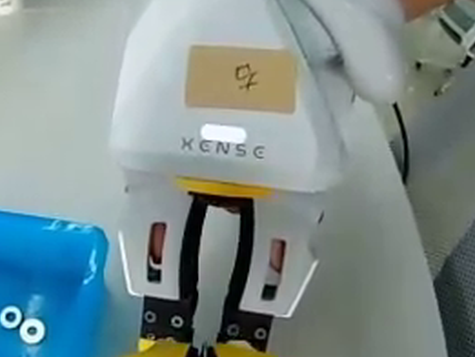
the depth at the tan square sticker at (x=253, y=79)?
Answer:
0.088 m
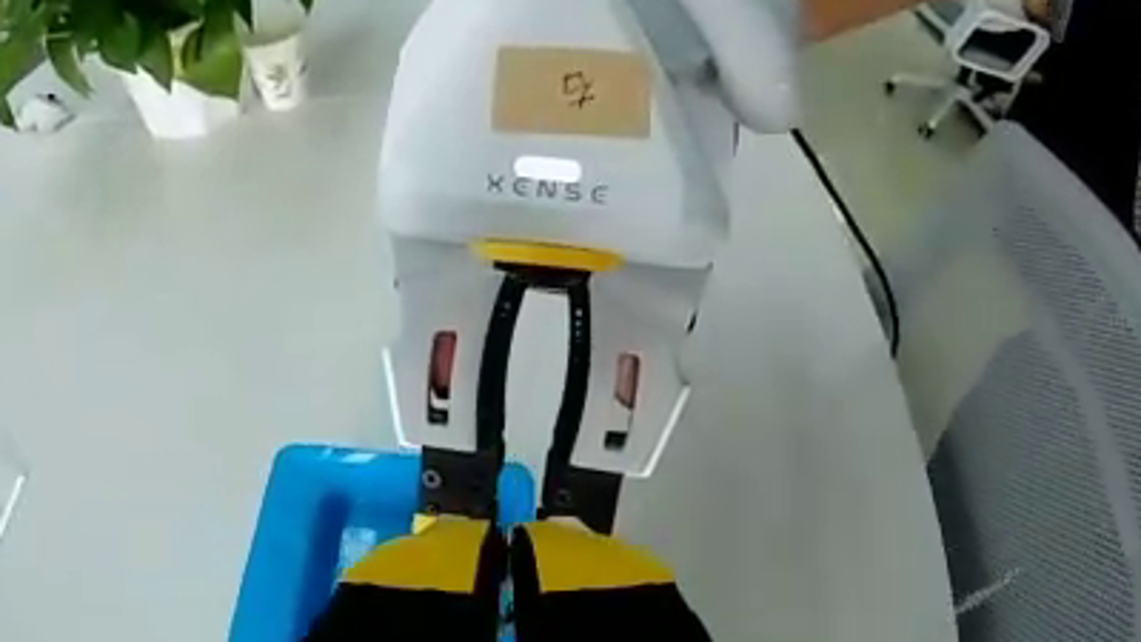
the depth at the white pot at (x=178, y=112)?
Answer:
0.553 m
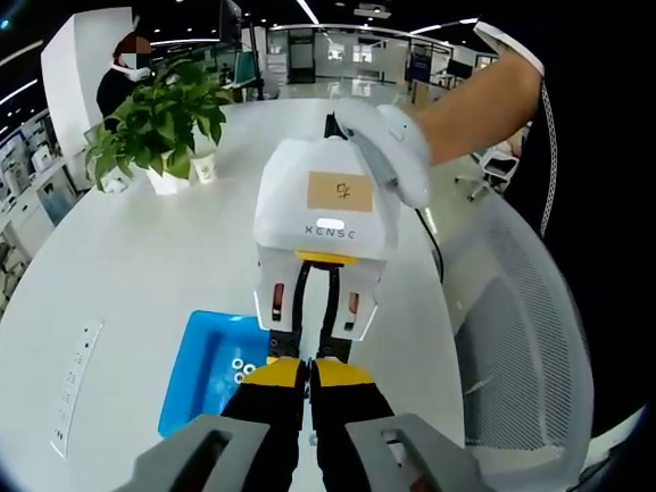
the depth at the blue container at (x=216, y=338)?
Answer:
0.296 m
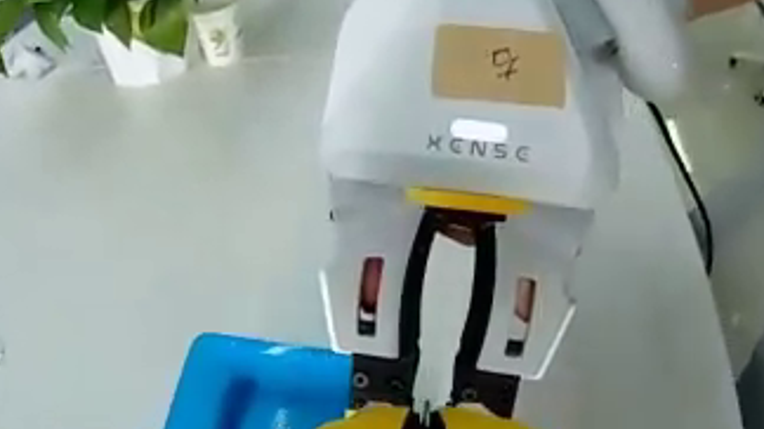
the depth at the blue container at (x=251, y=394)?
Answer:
0.288 m
